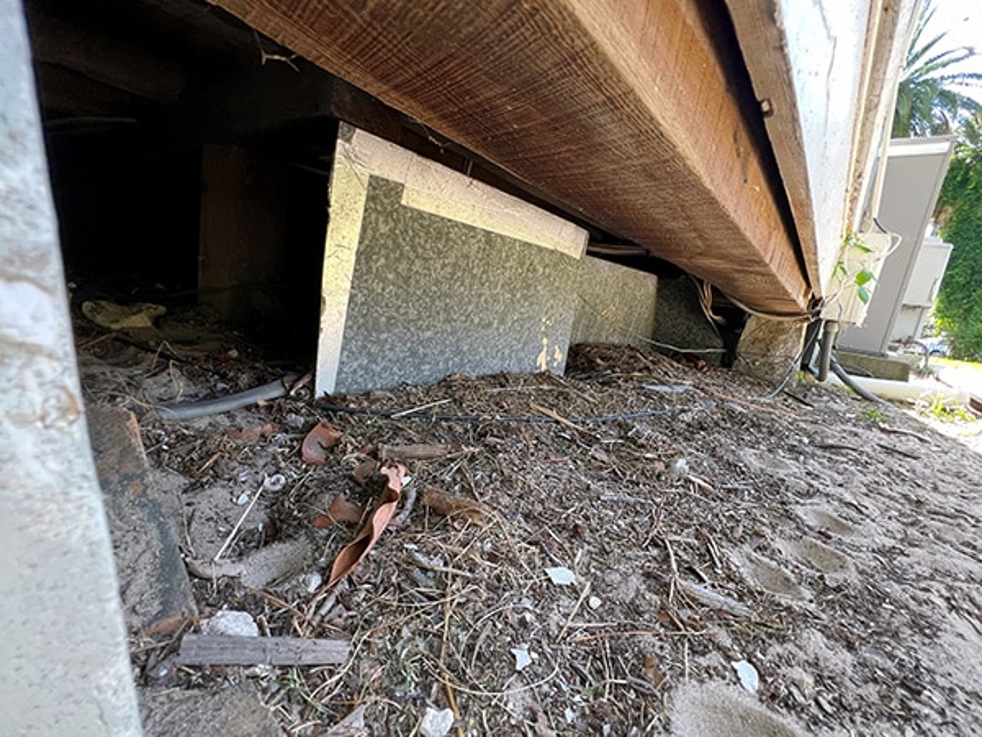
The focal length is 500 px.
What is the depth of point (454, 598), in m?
0.57
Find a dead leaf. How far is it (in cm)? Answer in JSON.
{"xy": [370, 526], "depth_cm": 61.5}
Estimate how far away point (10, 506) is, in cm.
29.8
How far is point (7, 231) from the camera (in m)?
0.29
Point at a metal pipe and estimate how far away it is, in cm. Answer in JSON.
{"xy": [225, 402], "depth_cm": 83.6}
